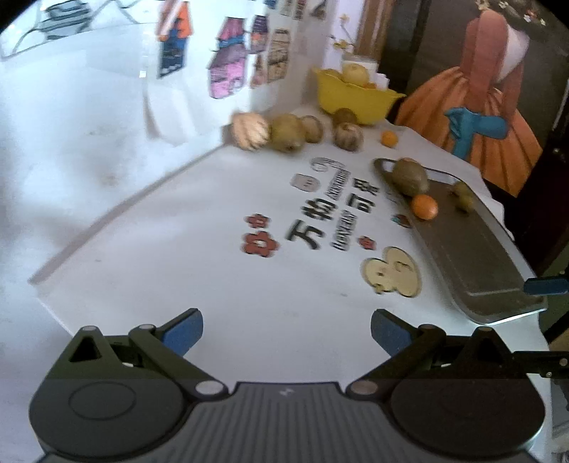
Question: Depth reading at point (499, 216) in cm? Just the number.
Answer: 37.6

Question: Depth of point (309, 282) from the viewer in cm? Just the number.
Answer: 20.8

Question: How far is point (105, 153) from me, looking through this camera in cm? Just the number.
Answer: 17.9

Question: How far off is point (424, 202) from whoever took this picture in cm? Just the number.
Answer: 29.6

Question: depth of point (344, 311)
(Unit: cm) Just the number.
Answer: 19.3

